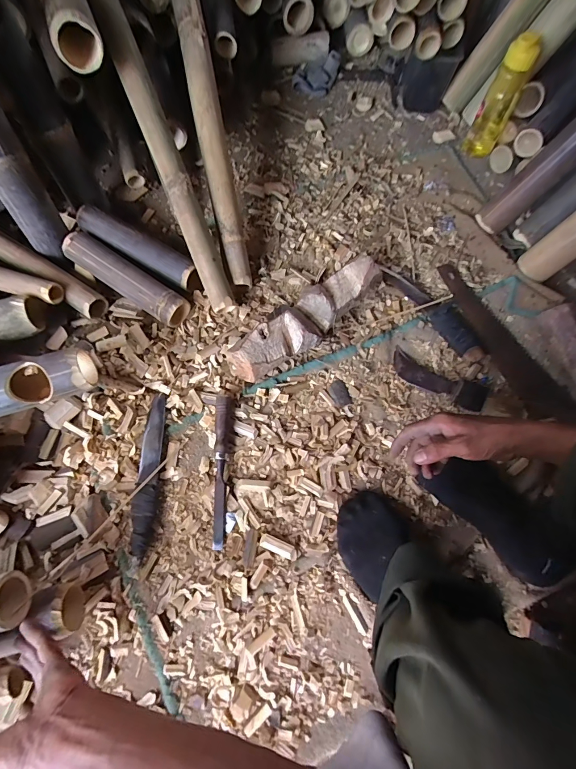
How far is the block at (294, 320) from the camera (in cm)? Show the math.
Edges: (235, 375), (377, 266)
Physical size ≈ 33.7 cm
Size in pixels = √((377 − 235)² + (375 − 266)²) = 179 px
Focal length ≈ 350 px
Depth = focal length × physical size ÷ size in pixels = 350 × 33.7 ÷ 179 = 65.9 cm
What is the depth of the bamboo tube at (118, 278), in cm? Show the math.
Edges: (65, 238), (185, 318)
Physical size ≈ 27.6 cm
Size in pixels = √((185 − 65)² + (318 − 238)²) = 144 px
Depth = focal length × physical size ÷ size in pixels = 350 × 27.6 ÷ 144 = 67.1 cm
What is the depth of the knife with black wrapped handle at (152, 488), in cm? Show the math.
Edges: (155, 396), (141, 561)
Physical size ≈ 27.1 cm
Size in pixels = √((155 − 141)² + (561 − 396)²) = 166 px
Depth = focal length × physical size ÷ size in pixels = 350 × 27.1 ÷ 166 = 57.1 cm
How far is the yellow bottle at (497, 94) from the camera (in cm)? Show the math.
Edges: (532, 30), (472, 157)
Physical size ≈ 30.3 cm
Size in pixels = √((532 − 472)² + (157 − 30)²) = 140 px
Depth = focal length × physical size ÷ size in pixels = 350 × 30.3 ÷ 140 = 75.8 cm
